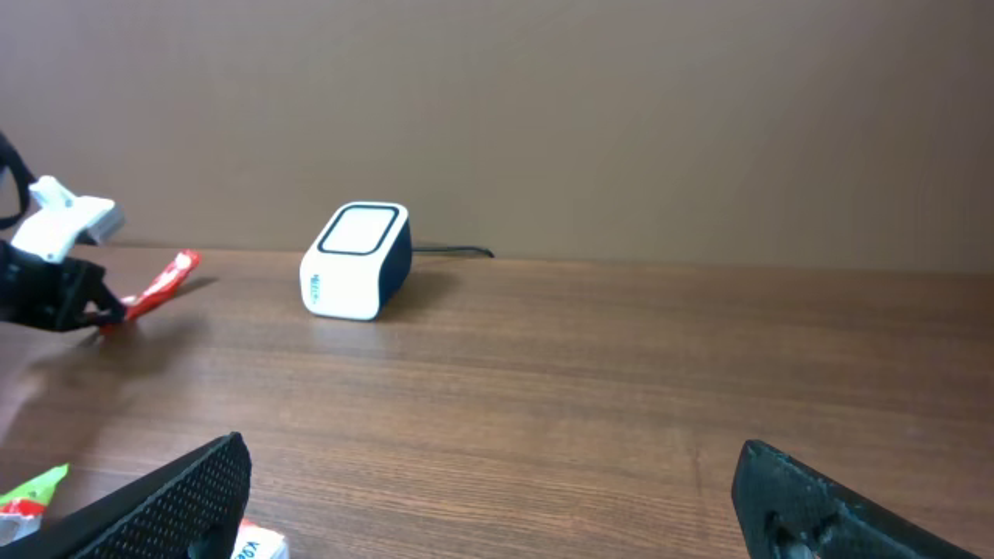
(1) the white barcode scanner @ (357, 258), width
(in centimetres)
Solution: The estimated width of the white barcode scanner @ (357, 258) is 11.2 cm.
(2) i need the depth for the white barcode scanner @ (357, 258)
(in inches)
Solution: Looking through the camera, the white barcode scanner @ (357, 258) is about 19.7 in away.
